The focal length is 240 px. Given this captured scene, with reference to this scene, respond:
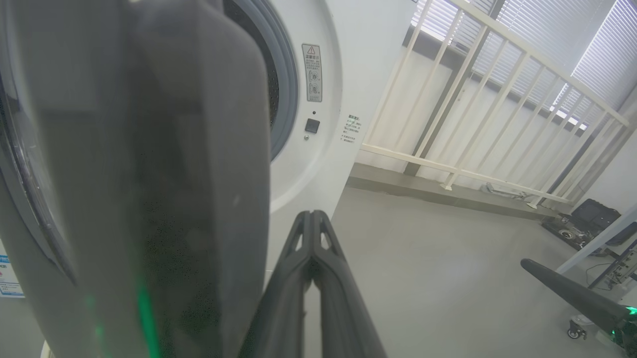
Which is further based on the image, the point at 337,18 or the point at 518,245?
the point at 518,245

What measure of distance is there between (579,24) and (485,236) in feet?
4.84

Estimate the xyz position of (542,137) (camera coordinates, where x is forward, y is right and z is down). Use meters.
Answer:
(1.746, 1.657, -0.406)

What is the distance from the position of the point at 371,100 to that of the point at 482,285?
3.344 feet

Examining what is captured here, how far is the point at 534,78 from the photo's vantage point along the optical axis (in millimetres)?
1477

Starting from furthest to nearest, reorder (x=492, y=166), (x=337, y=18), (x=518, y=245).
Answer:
1. (x=492, y=166)
2. (x=518, y=245)
3. (x=337, y=18)

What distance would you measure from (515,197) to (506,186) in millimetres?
206

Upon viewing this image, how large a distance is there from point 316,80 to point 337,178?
17.9 centimetres

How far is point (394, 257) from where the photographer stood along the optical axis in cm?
99.0

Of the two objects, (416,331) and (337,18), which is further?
(416,331)

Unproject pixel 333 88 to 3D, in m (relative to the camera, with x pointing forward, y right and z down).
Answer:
(0.400, 0.024, -0.170)

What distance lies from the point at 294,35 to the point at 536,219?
261.6 centimetres

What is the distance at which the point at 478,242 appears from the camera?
1.36 meters

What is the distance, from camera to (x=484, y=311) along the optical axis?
34.68 inches

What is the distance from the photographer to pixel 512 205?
1.94 m

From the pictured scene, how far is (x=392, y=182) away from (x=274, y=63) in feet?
4.37

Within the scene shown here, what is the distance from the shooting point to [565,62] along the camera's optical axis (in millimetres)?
1531

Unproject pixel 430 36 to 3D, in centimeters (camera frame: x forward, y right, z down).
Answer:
(127.1, 59.3, -83.0)

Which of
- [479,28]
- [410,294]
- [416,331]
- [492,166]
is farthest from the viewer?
[492,166]

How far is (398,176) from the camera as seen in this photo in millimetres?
1710

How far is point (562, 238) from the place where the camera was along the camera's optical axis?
1.91m

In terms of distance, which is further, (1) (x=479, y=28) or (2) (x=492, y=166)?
(2) (x=492, y=166)

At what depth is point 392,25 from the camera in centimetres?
35.9
